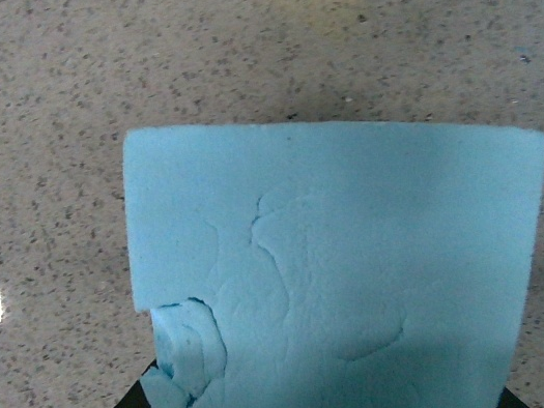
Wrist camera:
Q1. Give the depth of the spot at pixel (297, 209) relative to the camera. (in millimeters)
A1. 61

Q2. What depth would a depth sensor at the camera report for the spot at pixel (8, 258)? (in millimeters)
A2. 174

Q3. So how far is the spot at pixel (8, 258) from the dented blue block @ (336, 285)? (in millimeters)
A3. 168

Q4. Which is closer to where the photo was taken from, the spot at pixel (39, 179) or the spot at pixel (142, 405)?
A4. spot at pixel (142, 405)

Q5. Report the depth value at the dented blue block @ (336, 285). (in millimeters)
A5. 61

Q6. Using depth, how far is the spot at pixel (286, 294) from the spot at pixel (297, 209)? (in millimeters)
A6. 13

